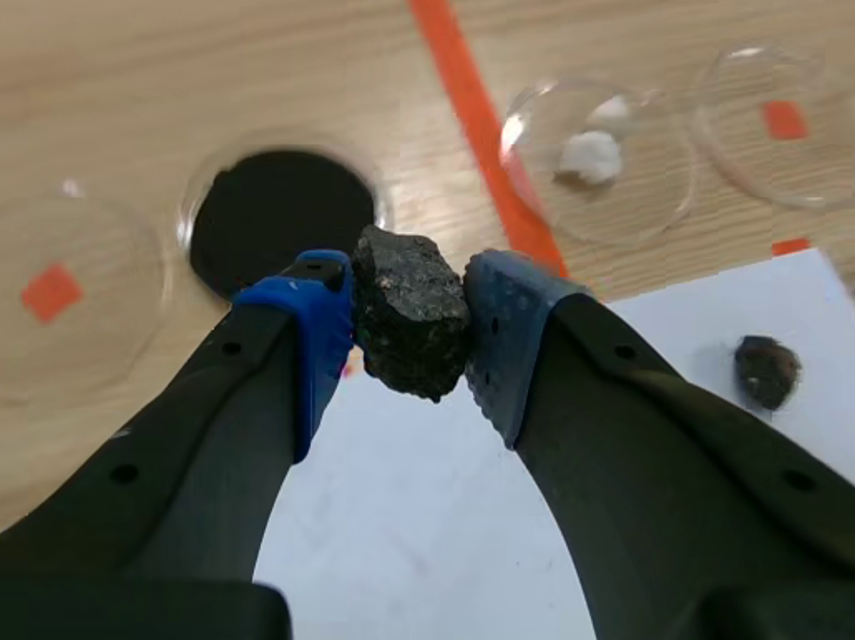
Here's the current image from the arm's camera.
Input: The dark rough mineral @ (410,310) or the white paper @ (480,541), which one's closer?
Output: the dark rough mineral
